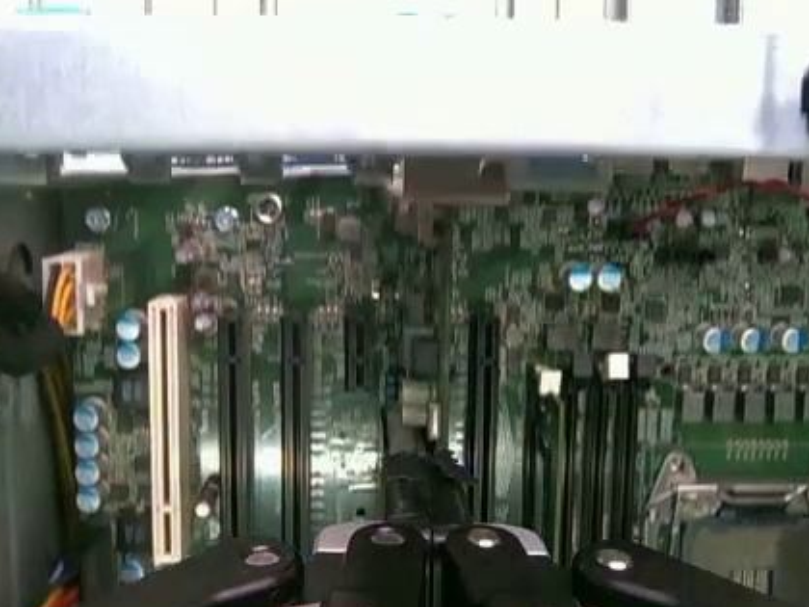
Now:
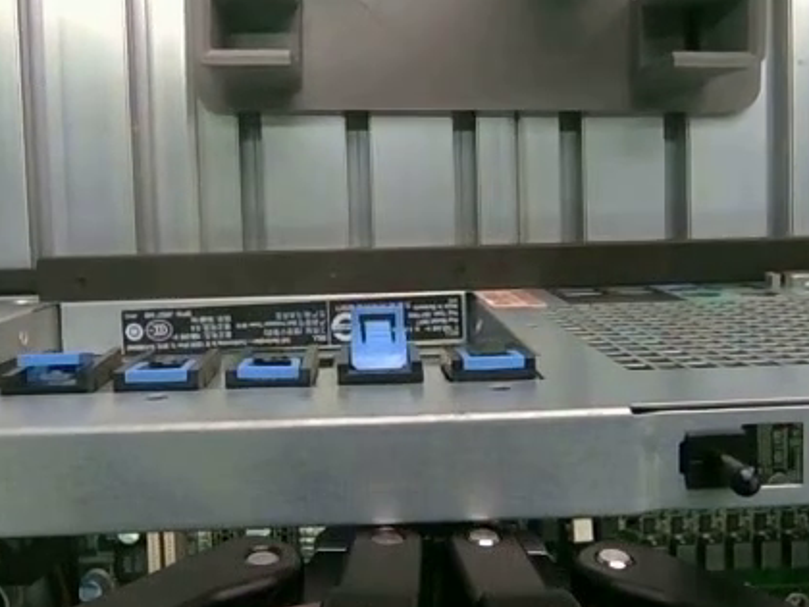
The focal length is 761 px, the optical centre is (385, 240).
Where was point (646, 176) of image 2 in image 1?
[696, 5]
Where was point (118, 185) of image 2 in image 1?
out of view
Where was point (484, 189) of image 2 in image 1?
[522, 12]
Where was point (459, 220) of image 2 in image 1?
hidden
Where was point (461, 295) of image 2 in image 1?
hidden
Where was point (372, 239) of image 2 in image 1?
hidden
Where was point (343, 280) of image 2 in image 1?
hidden
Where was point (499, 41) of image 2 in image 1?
out of view
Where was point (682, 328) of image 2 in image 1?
hidden
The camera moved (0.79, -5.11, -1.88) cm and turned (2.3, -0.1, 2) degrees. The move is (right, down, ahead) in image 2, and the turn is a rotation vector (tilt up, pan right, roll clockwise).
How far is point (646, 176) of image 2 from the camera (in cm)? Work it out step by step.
In image 1: (696, 5)
Lens distortion: small
Without the rotation = (696, 5) rotated by (-2.3, 0.1, -2) degrees = (686, 27)
Disparity in y = 27 - 176 = -149 px
Pixels from centre = 27 - 240 = -213 px
Depth = (focal length · move down - pixels from centre · move ahead) / disparity = (761 · (-5.11) - (-213) · (-1.88)) / (-149) = (-3888.71 - 400.44) / (-149) = -4289.15 / (-149) = 28.8 cm
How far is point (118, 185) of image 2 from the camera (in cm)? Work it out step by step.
In image 1: out of view, so can't triangulate
Depth by eye ≈ 27.8 cm
